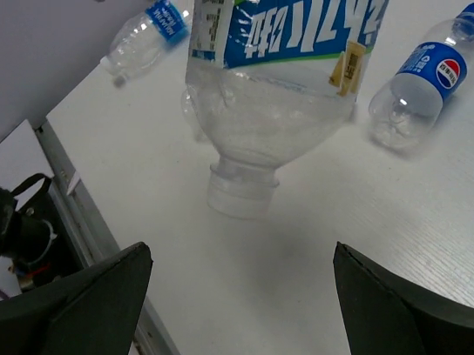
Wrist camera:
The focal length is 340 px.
Prompt: Question for the scene: gripper goes 0.1 m ahead in its facing direction — is the blue-capped bottle near <406, 108> still beyond it?
[A] No
[B] Yes
Response: B

Prompt: Relative to the gripper, how far over to the left or right is the blue-capped bottle near <406, 108>?
[A] right by 0.156 m
[B] left by 0.156 m
Response: A

